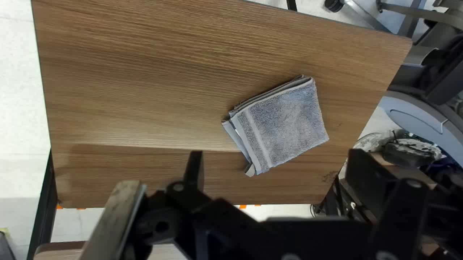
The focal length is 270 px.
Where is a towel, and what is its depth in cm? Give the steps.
Position in the image: (283, 124)
Opposite edges: (237, 145), (319, 105)
Span in the image = √((319 − 237)² + (145 − 105)²) = 91 px
Actual span ≈ 17.7 cm
Depth = focal length × actual span ÷ span in the image = 270 × 17.7 ÷ 91 = 52.5 cm
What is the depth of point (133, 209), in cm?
9.8
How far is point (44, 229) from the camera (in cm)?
51.0
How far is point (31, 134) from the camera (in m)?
1.112
